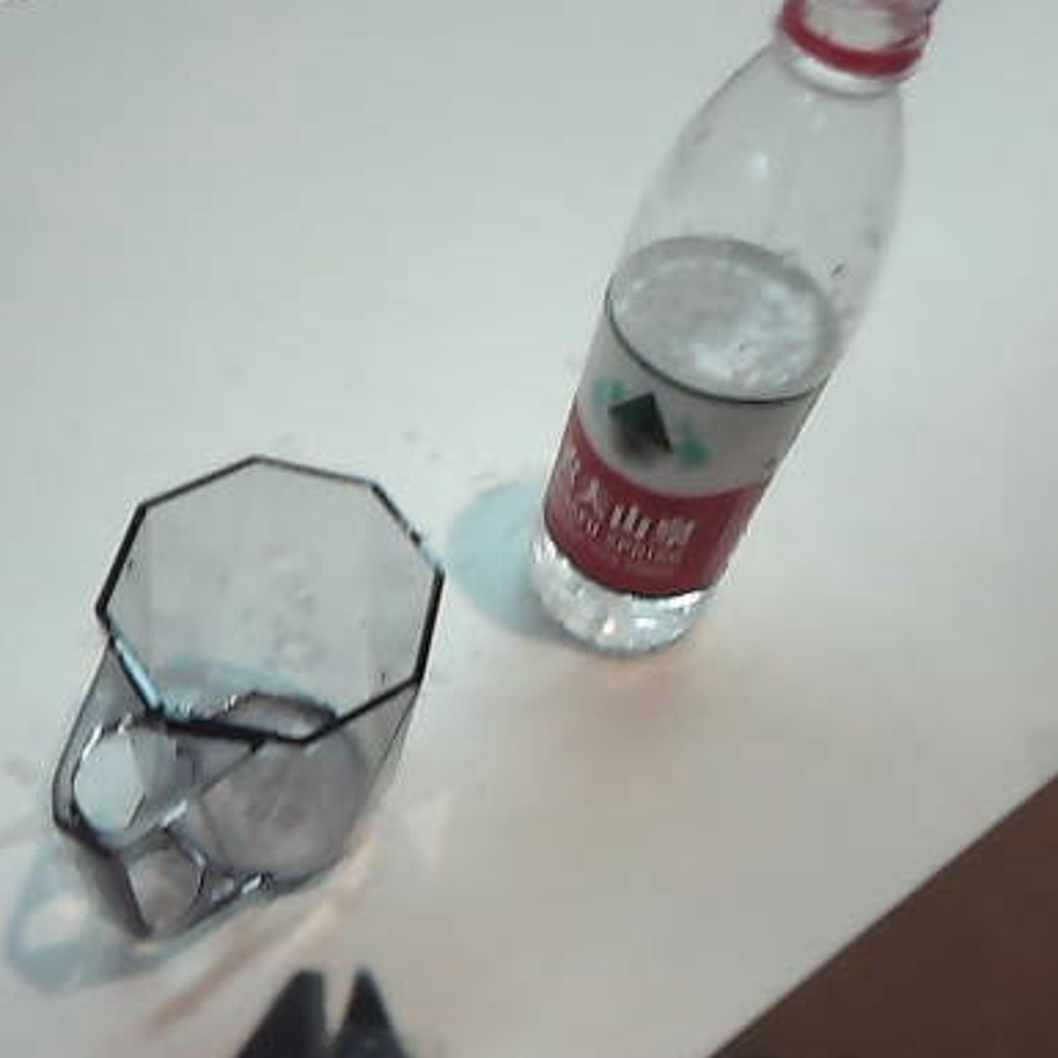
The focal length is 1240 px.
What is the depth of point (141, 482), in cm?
44.0
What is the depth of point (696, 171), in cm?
31.1
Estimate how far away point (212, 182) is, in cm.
54.4
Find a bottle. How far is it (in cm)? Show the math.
Position in the image: (735, 300)
Edge pixels: (631, 231), (847, 339)
Size in the image = sqrt((847 - 631)^2 + (339 - 231)^2) = 241 px
Actual size ≈ 6.3 cm
Distance = focal length * actual size / size in the image = 1240 * 6.3 / 241 = 32.4 cm
